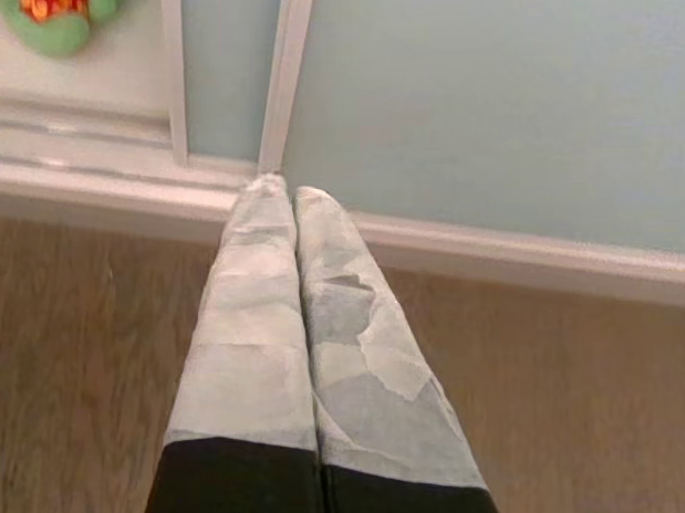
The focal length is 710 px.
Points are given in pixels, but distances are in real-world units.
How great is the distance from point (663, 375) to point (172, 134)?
0.551 metres

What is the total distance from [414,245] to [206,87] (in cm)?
26.4

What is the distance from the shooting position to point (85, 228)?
28.39 inches

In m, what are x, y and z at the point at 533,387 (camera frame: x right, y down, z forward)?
(0.185, 0.131, 0.754)

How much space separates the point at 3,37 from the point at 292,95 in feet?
1.263

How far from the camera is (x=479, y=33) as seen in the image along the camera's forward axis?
1.551 ft

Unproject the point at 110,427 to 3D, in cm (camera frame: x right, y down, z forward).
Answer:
(-22.0, 16.2, 65.1)

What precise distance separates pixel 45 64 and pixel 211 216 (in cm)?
24.1

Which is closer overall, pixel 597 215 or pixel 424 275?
pixel 597 215

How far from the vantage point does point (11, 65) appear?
693 mm

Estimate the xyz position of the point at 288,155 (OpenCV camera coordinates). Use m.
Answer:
(-0.047, -0.084, 0.598)

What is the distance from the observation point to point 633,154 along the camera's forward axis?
59.0 cm

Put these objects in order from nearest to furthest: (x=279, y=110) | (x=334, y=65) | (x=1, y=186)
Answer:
(x=334, y=65) → (x=279, y=110) → (x=1, y=186)

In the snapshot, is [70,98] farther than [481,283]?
No

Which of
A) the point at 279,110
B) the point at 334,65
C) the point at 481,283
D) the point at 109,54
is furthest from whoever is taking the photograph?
the point at 481,283

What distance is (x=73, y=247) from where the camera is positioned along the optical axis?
711 millimetres

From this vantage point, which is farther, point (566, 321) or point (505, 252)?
point (566, 321)

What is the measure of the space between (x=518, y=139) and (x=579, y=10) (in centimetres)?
13.3

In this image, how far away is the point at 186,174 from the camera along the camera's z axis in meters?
0.693

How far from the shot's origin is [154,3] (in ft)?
2.433

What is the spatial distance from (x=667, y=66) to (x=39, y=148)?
1.768 feet

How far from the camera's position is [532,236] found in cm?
71.1

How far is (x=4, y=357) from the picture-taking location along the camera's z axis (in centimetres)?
65.5
